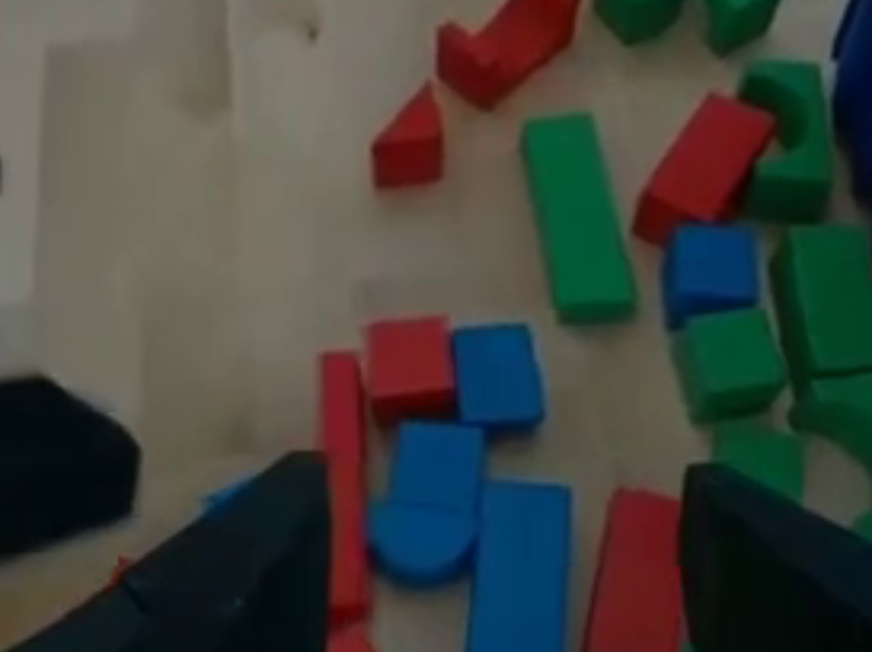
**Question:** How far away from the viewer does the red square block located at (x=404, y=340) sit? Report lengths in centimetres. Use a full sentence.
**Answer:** The red square block located at (x=404, y=340) has a depth from the camera of 37.6 cm.

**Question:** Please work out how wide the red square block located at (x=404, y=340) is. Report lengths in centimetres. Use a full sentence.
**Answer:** The breadth of the red square block located at (x=404, y=340) is about 2.9 cm.

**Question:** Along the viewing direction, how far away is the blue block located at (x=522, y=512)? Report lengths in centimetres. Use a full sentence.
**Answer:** Relative to the camera, the blue block located at (x=522, y=512) sits at a depth of 34.5 cm.

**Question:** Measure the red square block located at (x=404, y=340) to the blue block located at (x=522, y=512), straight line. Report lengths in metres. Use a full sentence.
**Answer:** The direct distance between the red square block located at (x=404, y=340) and the blue block located at (x=522, y=512) works out to 0.075 m.

